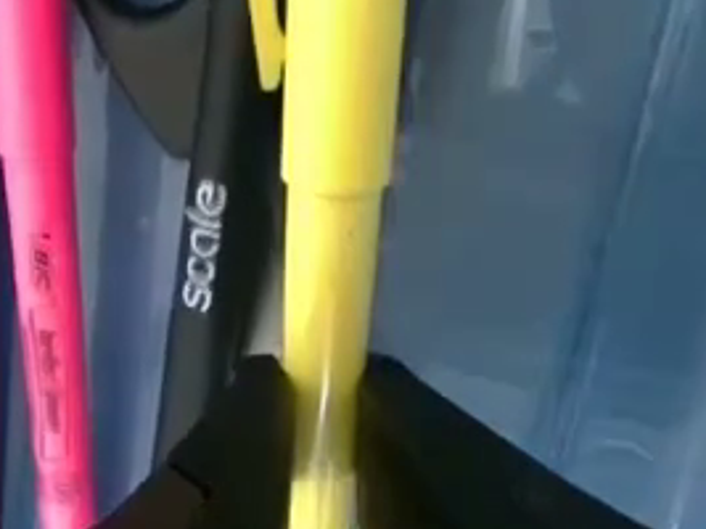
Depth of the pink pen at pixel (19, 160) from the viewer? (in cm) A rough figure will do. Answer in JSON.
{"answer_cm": 11}

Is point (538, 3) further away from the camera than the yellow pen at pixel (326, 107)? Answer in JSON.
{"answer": true}

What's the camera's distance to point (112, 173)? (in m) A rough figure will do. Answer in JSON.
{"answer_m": 0.13}

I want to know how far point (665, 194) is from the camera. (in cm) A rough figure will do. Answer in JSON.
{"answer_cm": 11}

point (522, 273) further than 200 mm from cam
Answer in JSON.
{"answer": false}

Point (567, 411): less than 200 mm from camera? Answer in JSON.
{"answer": true}

